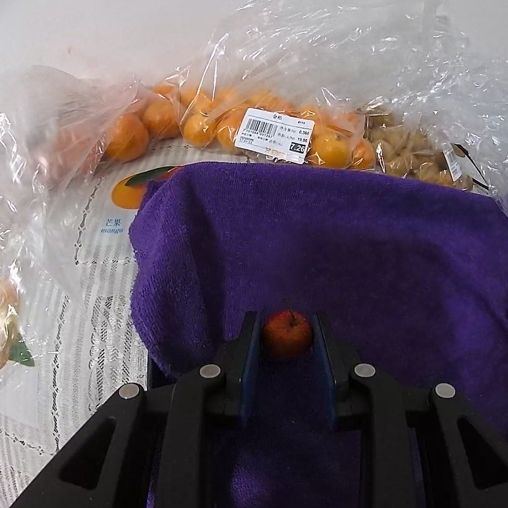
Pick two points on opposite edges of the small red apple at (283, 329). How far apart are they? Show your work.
Real size ~ 2.2 cm
Edges: (275, 313), (297, 357)
Size in pixels = sqrt((297 - 275)**2 + (357 - 313)**2) = 49 px
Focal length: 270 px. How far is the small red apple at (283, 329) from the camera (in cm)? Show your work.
Distance = focal length * real size / size in pixels = 270 * 2.2 / 49 = 12.1 cm
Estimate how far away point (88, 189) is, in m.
0.16
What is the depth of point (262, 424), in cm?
10.5
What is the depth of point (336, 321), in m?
0.14
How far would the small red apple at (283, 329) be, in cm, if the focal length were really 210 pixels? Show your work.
Distance = focal length * real size / size in pixels = 210 * 2.2 / 49 = 9.4 cm
